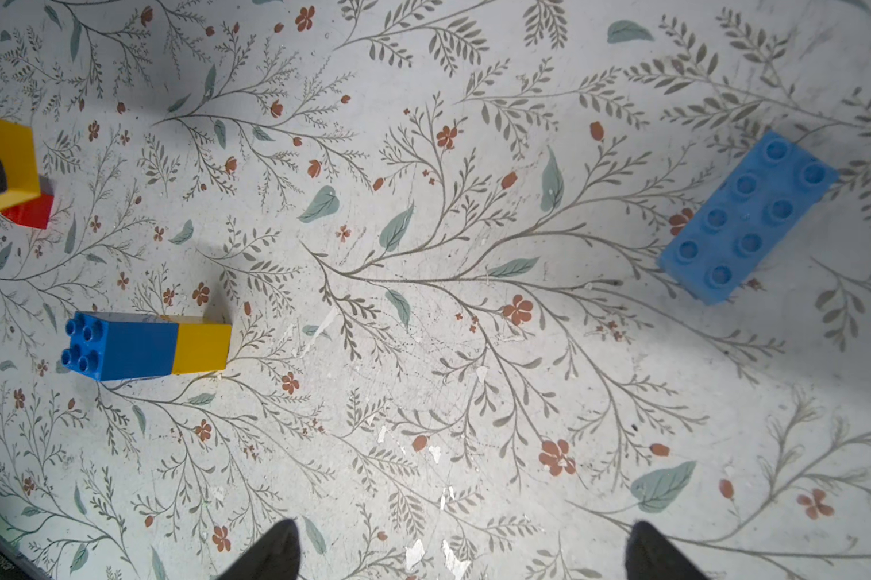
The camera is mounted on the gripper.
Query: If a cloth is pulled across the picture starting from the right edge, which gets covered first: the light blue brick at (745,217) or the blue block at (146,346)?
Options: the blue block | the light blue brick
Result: the light blue brick
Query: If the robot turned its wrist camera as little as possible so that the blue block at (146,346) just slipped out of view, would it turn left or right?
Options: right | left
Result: right
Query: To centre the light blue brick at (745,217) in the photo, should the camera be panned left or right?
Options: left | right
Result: right
